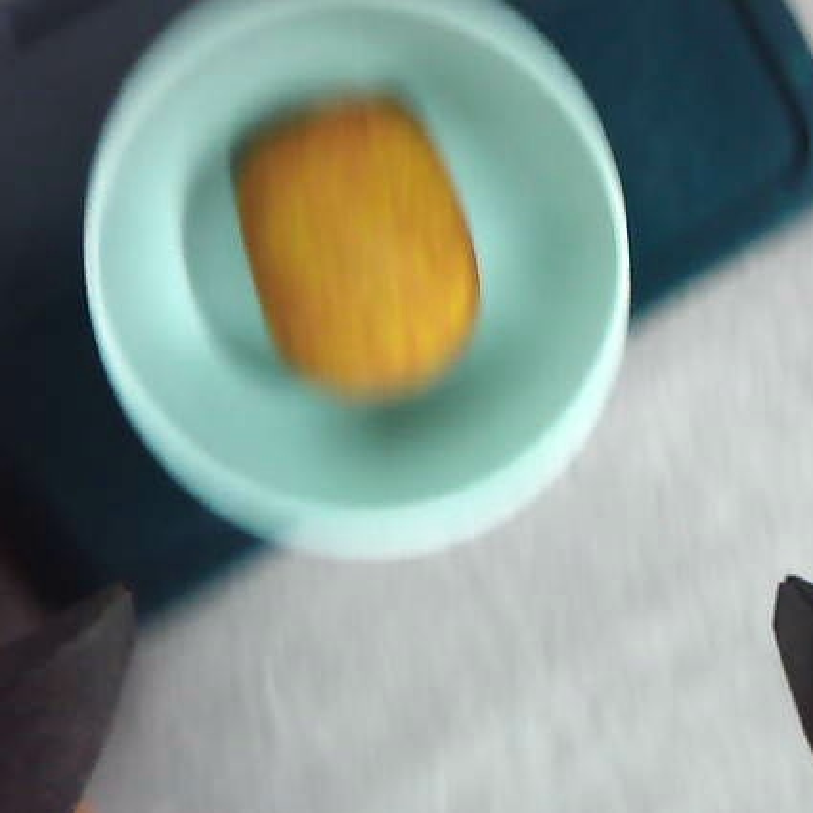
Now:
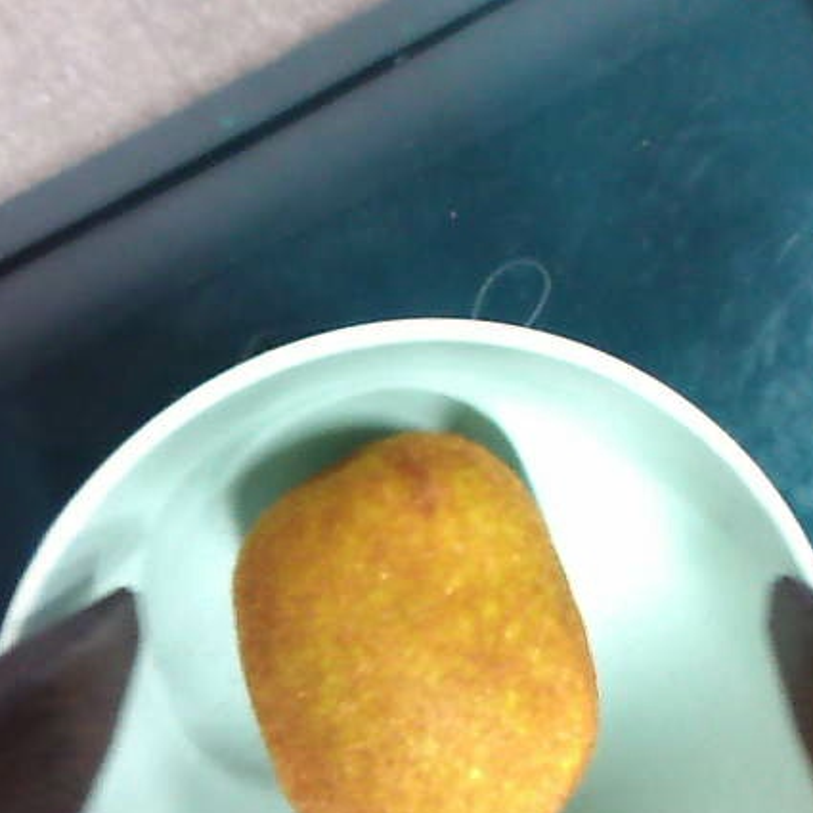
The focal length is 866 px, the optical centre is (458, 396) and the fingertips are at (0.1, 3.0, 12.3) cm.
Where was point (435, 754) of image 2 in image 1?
[369, 295]
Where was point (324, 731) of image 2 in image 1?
[297, 281]
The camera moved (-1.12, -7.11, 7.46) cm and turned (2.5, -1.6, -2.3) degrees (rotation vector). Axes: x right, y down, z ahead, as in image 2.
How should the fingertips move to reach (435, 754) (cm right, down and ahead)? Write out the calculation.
Match in image 1: (369, 295)
Lens distortion: small
Without the rotation = (369, 295) rotated by (-2.5, 1.6, 2.3) degrees = (397, 330)
Parallax in y = 330 - 754 = -424 px
Pixels from centre = 330 - 396 = -66 px
Depth = (focal length * move down - pixels from centre * move ahead) / parallax = (866 * (-7.11) - (-66) * 7.46) / (-424) = (-6157.26 - (-492.36)) / (-424) = -5664.9 / (-424) = 13.4 cm
Right of the camera = (x - centre x) * depth / focal length = (435 - 458) * 13.4 / 866 = -0.4 cm
Down from the camera = (y - centre y) * depth / focal length = (754 - 396) * 13.4 / 866 = 5.5 cm
From the fingertips = (right, down, depth) - fingertips = (-0.4, 5.5, 13.4) - (0.1, 3.0, 12.3) = (-0.5, 2.5, 1.1) cm
If I closed now, would that point be between the fingertips? no
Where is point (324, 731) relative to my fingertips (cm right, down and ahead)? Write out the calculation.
Match in image 1: (297, 281)
Lens distortion: small
Without the rotation = (297, 281) rotated by (-2.5, 1.6, 2.3) degrees = (327, 314)
Parallax in y = 314 - 731 = -417 px
Pixels from centre = 314 - 396 = -82 px
Depth = (focal length * move down - pixels from centre * move ahead) / parallax = (866 * (-7.11) - (-82) * 7.46) / (-417) = (-6157.26 - (-611.72)) / (-417) = -5545.54 / (-417) = 13.3 cm
Right of the camera = (x - centre x) * depth / focal length = (324 - 458) * 13.3 / 866 = -2.1 cm
Down from the camera = (y - centre y) * depth / focal length = (731 - 396) * 13.3 / 866 = 5.1 cm
From the fingertips = (right, down, depth) - fingertips = (-2.1, 5.1, 13.3) - (0.1, 3.0, 12.3) = (-2.2, 2.1, 1.0) cm
If I closed now, would that point be between the fingertips? no
